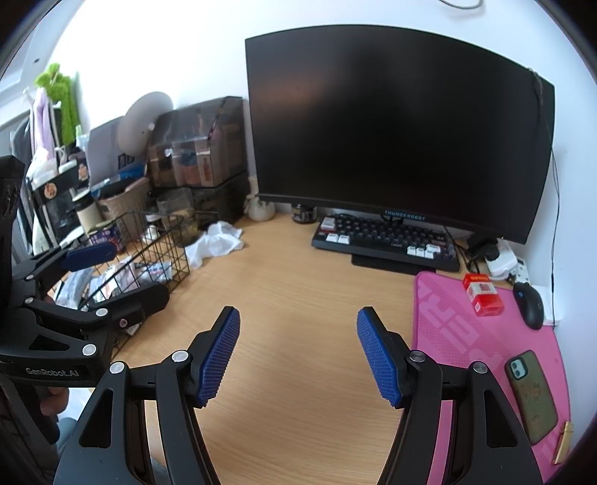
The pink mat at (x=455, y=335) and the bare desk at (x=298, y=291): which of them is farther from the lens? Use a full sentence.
Between the pink mat at (x=455, y=335) and the bare desk at (x=298, y=291), the more distant from the lens is the bare desk.
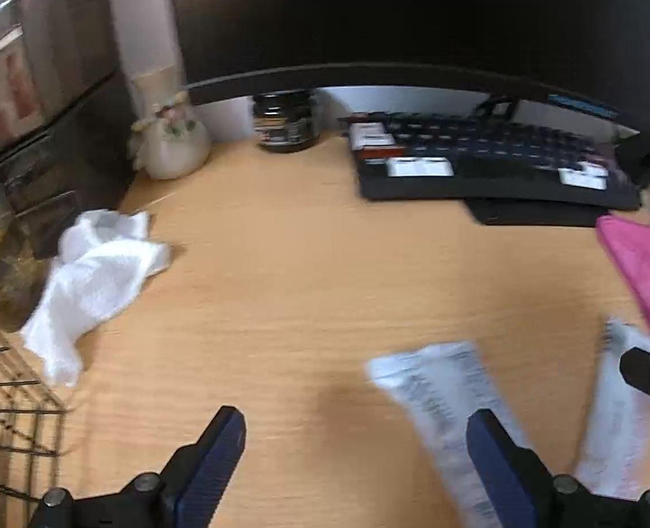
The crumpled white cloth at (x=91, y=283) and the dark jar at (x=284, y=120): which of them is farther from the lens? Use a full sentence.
Between the crumpled white cloth at (x=91, y=283) and the dark jar at (x=284, y=120), the more distant from the lens is the dark jar.
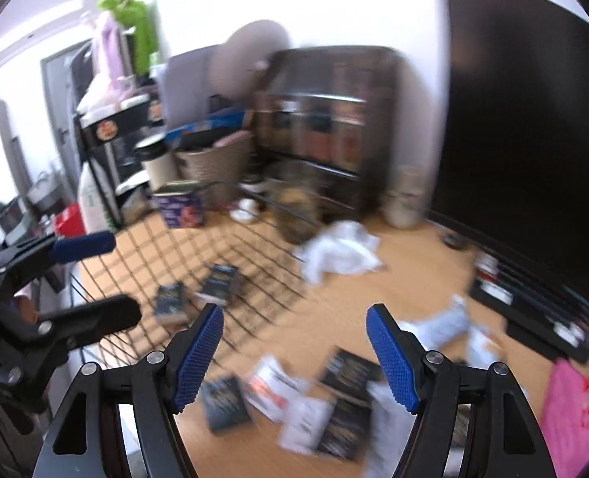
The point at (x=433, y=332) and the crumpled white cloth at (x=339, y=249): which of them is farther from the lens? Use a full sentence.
Between the point at (x=433, y=332) and the crumpled white cloth at (x=339, y=249), the more distant from the lens is the crumpled white cloth at (x=339, y=249).
